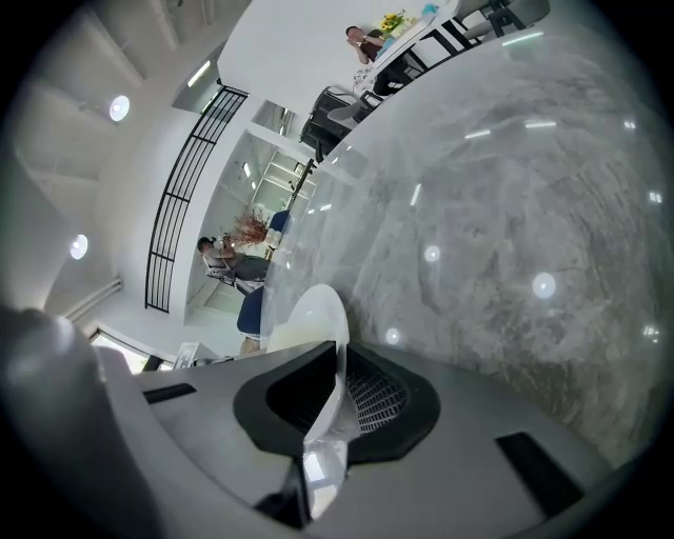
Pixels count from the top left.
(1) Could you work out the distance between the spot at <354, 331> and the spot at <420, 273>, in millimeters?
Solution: 72 mm
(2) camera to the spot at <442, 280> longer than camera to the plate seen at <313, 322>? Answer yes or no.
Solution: No
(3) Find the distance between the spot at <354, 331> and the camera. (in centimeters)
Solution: 12.5 cm
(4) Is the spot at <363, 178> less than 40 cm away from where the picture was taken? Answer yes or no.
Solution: Yes
